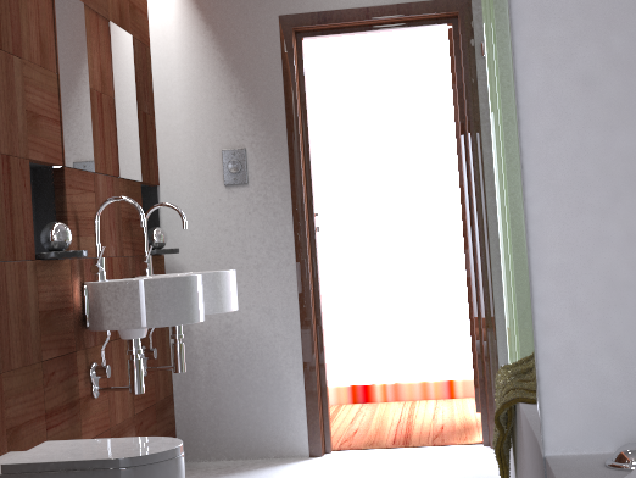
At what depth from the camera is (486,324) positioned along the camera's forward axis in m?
2.30

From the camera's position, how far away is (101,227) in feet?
7.88

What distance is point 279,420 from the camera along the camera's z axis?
7.73 ft

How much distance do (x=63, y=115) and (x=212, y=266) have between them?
1.57 ft

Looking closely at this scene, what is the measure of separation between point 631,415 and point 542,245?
40cm

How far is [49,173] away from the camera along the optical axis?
7.92ft

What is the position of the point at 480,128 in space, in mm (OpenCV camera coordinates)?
(347, -235, 2306)

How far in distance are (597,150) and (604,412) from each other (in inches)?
21.8

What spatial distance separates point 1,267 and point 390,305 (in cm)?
88

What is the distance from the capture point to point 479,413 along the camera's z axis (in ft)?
7.56

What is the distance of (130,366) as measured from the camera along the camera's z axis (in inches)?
94.2

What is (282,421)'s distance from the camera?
2.35 m

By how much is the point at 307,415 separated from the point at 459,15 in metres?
0.92

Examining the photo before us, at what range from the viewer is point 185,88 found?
2381 millimetres

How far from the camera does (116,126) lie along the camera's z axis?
2398mm

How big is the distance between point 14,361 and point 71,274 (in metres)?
0.24

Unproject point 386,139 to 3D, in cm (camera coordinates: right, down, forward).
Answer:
(15, -21, 233)

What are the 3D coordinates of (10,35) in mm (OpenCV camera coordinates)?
(-696, -459, 2427)
